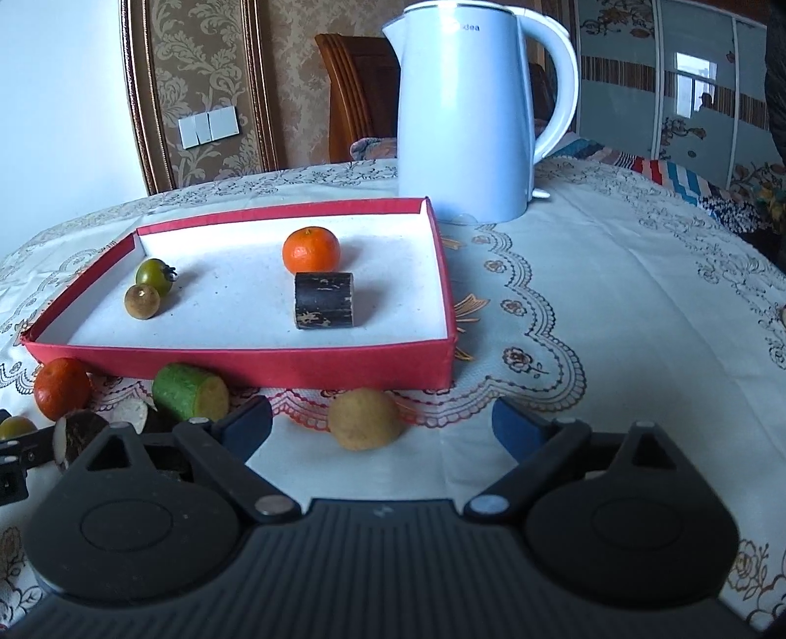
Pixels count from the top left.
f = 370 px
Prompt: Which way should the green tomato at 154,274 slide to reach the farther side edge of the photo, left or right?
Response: Right.

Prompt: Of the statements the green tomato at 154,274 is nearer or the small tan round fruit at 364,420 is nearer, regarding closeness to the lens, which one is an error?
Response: The green tomato is nearer.

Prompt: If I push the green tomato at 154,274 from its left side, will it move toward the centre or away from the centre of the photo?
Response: Toward the centre.

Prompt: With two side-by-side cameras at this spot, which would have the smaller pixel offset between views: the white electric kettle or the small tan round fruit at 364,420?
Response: The white electric kettle.

